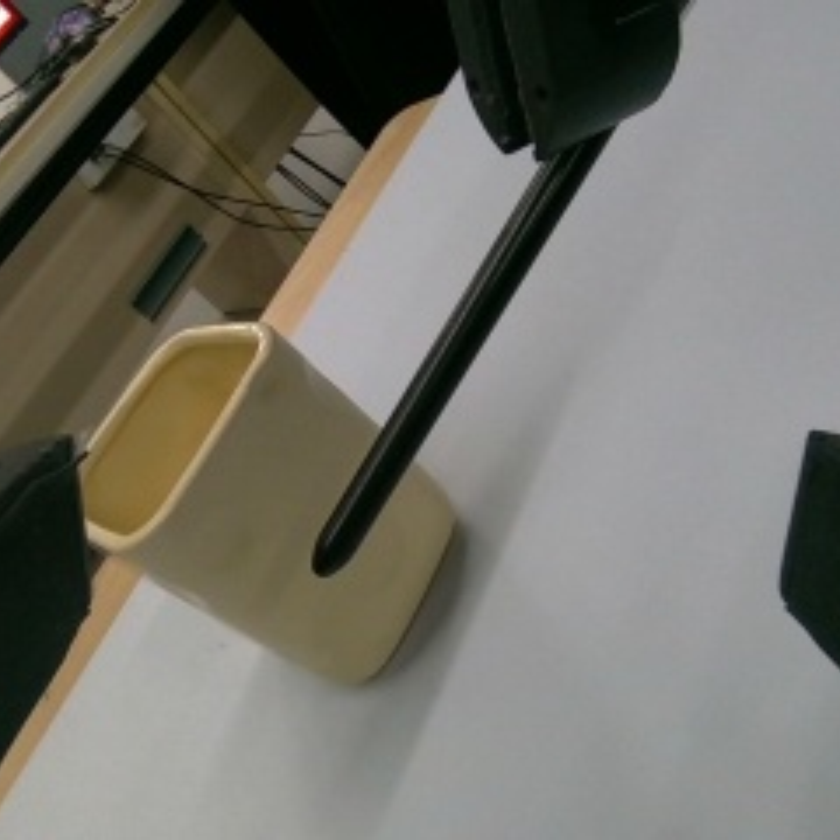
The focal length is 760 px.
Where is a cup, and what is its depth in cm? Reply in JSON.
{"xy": [229, 446], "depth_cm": 21.5}
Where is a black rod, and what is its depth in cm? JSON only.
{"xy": [558, 180], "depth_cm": 12.4}
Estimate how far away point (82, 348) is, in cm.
143.9
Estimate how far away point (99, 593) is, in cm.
47.1
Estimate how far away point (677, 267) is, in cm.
29.4
